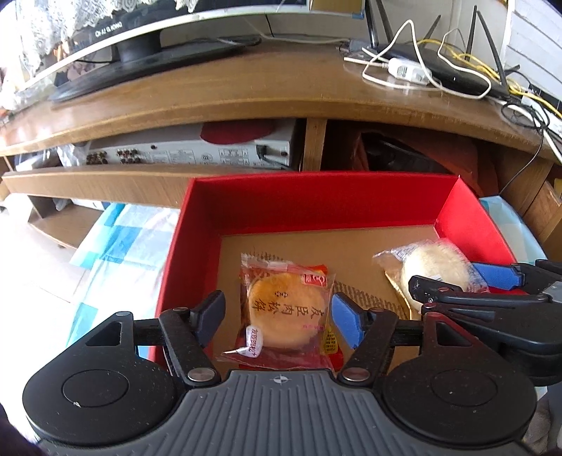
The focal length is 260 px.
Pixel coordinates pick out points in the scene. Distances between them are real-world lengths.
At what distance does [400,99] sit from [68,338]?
404 mm

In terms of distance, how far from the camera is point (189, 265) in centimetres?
19.4

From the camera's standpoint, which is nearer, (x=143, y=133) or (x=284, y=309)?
(x=284, y=309)

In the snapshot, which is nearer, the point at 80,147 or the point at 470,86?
the point at 470,86

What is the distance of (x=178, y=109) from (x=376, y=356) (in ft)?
0.765

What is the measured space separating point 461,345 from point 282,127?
0.281 m

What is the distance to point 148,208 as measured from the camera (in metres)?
0.305

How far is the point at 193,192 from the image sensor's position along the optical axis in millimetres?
220

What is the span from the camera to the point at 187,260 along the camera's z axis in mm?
191

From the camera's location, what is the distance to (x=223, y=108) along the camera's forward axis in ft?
0.666

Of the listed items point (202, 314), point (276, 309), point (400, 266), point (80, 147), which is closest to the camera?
point (202, 314)

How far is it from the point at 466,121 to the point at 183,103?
27.7cm

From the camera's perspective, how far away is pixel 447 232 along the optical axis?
26.2cm

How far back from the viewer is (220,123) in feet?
0.977

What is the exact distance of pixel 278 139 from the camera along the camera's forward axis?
0.907ft

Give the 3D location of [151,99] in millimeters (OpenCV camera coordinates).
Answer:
(-138, -146, 228)

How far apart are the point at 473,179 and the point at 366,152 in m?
0.167

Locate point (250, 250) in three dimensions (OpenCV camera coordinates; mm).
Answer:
(-29, 14, 258)

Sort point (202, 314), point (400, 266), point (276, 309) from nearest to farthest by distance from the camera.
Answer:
1. point (202, 314)
2. point (276, 309)
3. point (400, 266)

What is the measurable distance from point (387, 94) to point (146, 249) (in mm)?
300

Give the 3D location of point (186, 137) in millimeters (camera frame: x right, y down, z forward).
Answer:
(-114, -120, 289)

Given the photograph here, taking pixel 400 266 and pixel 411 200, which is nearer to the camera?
pixel 400 266

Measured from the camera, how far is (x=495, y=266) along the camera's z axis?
150mm
